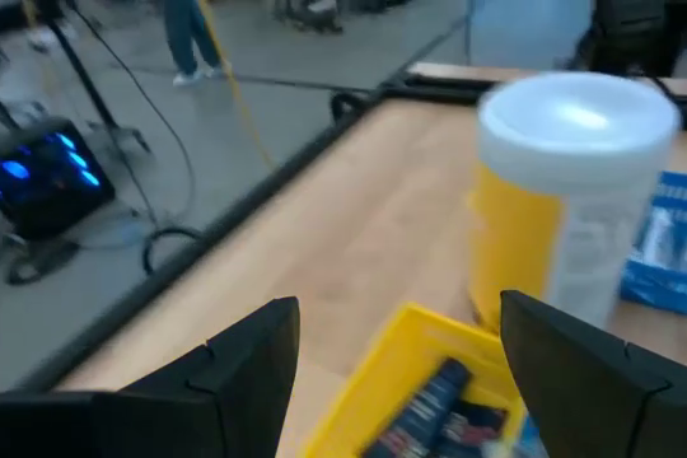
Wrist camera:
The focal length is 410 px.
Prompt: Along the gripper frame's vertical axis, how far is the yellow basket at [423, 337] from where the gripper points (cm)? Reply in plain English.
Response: Shift 14.7 centimetres down to line up.

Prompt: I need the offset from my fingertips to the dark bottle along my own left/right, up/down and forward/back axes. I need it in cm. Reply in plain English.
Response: 2.6 centimetres right, 19.0 centimetres down and 13.6 centimetres forward from the fingertips.

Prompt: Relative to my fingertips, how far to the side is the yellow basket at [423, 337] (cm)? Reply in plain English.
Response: Just about 4.3 centimetres right.

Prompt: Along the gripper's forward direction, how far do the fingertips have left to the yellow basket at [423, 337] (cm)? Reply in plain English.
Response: Estimated 20.2 centimetres.

